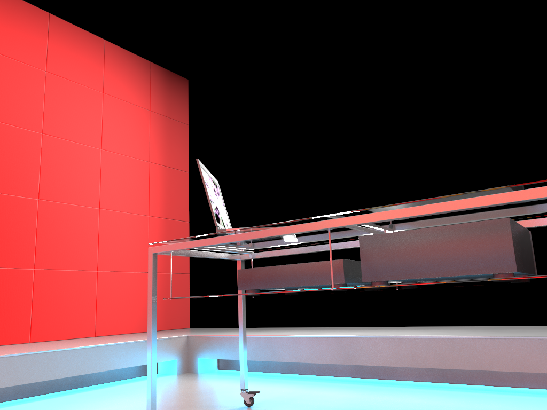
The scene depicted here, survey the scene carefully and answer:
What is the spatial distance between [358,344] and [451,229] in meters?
1.42

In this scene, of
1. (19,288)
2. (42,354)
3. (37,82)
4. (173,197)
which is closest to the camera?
(42,354)

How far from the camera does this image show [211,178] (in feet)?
6.30

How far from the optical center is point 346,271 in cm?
150

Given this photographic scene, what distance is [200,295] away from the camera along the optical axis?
438 cm

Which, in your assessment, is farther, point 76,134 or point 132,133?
point 132,133

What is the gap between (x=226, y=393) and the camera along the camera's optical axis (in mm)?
2435

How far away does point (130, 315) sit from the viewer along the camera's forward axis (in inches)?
153

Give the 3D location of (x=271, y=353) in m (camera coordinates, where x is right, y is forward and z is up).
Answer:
(-0.01, 2.88, -0.90)

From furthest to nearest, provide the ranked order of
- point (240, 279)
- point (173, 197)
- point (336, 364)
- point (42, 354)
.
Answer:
point (173, 197)
point (336, 364)
point (42, 354)
point (240, 279)

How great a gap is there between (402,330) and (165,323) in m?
2.18

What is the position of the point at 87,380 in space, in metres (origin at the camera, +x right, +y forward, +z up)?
(-1.13, 2.87, -1.06)

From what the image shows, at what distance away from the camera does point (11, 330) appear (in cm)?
313

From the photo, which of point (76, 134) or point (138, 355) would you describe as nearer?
point (138, 355)

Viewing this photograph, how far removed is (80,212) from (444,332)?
2734 mm

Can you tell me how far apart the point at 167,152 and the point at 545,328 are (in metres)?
3.36

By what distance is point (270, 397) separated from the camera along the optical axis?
7.47 ft

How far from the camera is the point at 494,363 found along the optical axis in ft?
7.10

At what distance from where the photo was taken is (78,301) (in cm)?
354

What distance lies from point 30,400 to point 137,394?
0.55 metres

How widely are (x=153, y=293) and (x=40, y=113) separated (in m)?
2.40

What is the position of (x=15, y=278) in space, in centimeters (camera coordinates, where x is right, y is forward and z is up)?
(-174, 320, -50)

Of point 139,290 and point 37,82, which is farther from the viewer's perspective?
point 139,290
